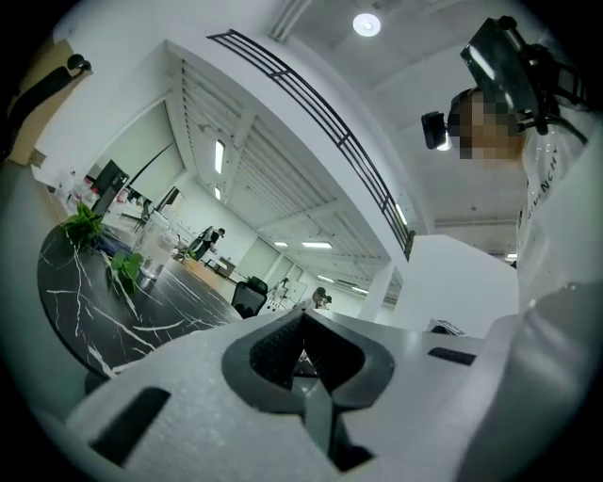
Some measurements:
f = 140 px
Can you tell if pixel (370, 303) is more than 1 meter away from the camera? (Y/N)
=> Y
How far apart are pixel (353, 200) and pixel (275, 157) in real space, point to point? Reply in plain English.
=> Best guess: 1.48 meters.
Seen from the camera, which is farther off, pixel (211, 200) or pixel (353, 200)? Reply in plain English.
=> Pixel (211, 200), by depth.
